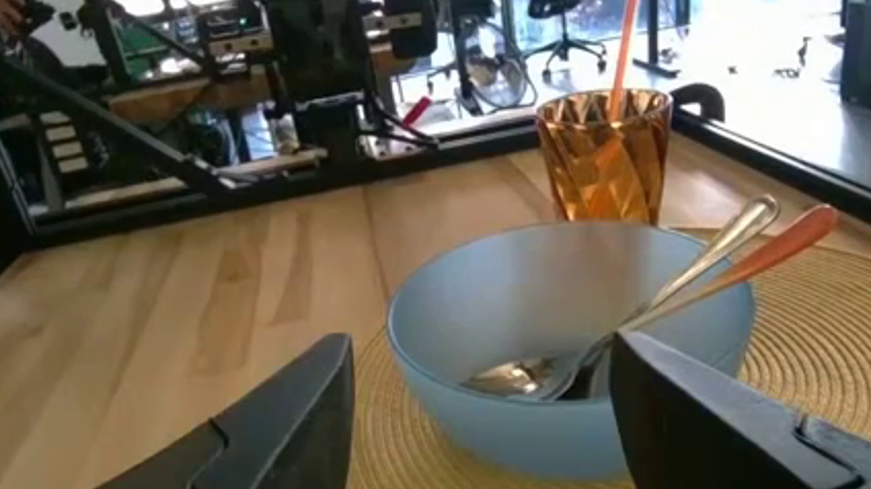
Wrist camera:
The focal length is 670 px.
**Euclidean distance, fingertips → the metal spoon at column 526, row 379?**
0.260m

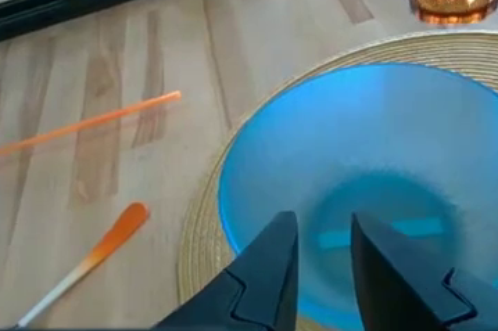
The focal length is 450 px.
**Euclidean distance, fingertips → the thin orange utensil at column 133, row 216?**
0.265m

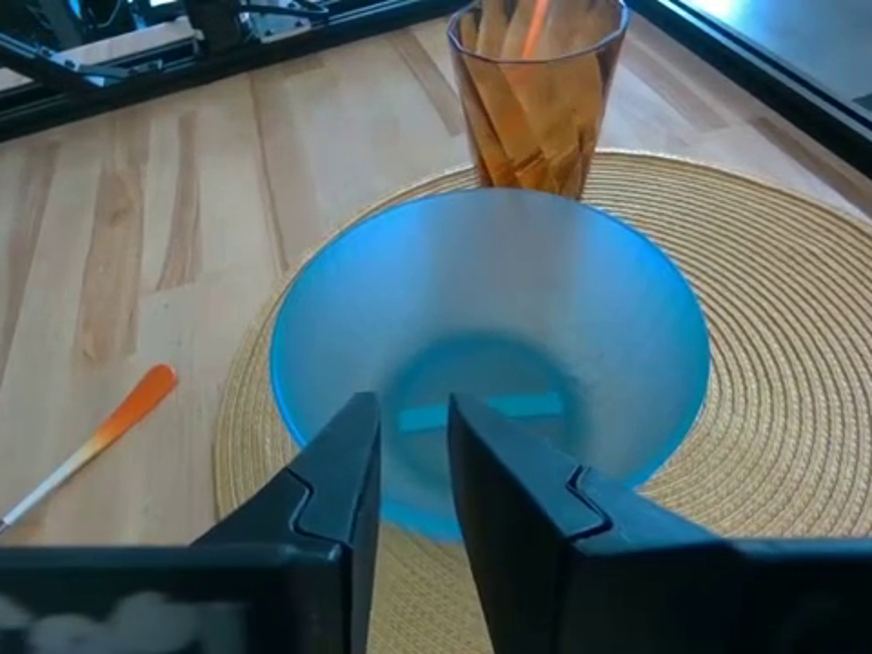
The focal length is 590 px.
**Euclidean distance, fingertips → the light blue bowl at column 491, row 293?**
0.214m

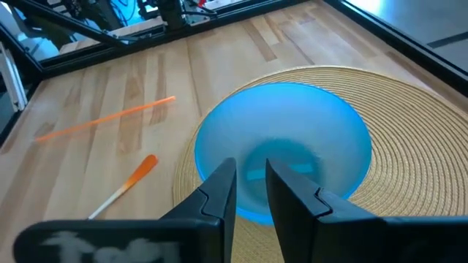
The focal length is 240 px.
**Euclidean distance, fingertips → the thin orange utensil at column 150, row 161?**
0.268m

